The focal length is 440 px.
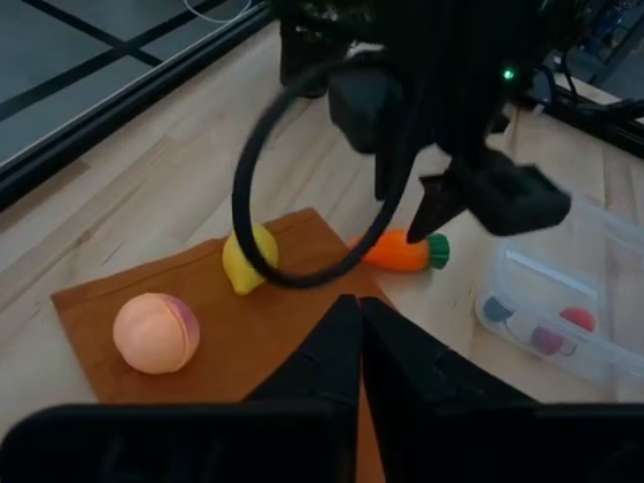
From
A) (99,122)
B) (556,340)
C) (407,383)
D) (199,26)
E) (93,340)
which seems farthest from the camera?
(199,26)

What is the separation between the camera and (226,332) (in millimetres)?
320

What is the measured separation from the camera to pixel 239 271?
0.33m

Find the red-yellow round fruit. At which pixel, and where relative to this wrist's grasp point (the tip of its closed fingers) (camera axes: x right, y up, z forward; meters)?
(154, 333), offset (-0.113, -0.037, 0.158)

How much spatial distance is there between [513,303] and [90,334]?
0.35 m

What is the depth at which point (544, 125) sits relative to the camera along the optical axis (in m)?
0.66

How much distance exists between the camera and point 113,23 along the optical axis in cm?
218.1

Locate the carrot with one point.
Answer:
(399, 251)

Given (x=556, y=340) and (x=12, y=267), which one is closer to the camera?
(x=12, y=267)

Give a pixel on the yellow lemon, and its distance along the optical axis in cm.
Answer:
(236, 264), 32.7 cm

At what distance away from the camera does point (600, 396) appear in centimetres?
37.5

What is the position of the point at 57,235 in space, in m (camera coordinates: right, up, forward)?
(-0.208, 0.005, 0.339)

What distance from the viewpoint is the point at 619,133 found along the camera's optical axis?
67.2cm

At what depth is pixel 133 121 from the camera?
0.44 metres

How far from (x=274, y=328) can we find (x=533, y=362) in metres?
0.23

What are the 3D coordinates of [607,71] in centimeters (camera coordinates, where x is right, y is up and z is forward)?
(185.7, 110.5, 281.8)

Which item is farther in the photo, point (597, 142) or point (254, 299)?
point (597, 142)

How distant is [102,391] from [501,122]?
30.5cm

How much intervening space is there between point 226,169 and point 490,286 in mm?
282

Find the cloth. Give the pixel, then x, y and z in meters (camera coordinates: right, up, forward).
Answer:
(279, 302), at (-0.034, -0.049, 0.347)

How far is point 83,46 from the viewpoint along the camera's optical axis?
6.394 feet
